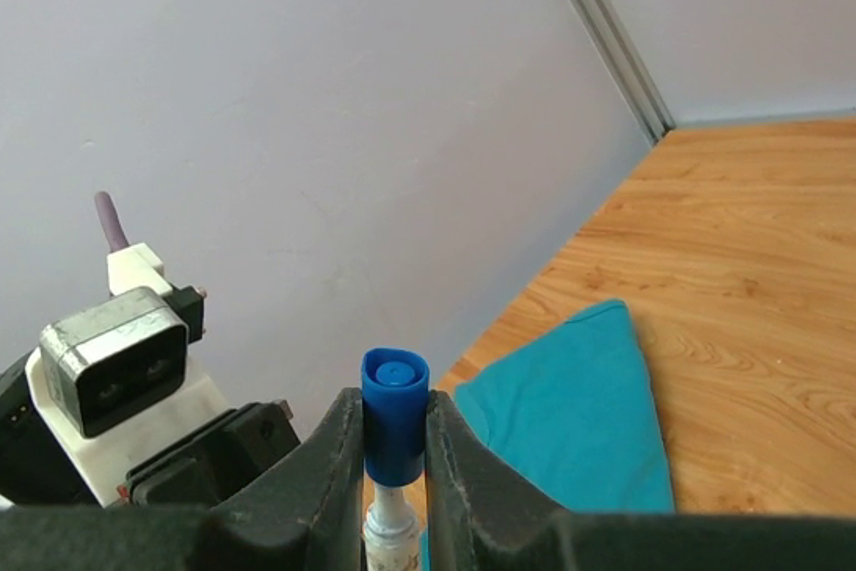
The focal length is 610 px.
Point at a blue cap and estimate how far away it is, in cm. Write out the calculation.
Pixel: (394, 374)
Opposite edges: (395, 349), (395, 487)
Apparent size = 487 - 349 = 138 px
Actual size ≈ 3.2 cm
Depth = focal length · actual size / apparent size = 610 · 3.2 / 138 = 14.1 cm
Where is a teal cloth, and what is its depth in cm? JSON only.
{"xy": [565, 411], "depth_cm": 56.2}
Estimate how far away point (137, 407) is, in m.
0.221
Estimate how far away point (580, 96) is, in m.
0.847
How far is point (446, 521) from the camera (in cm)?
7.3
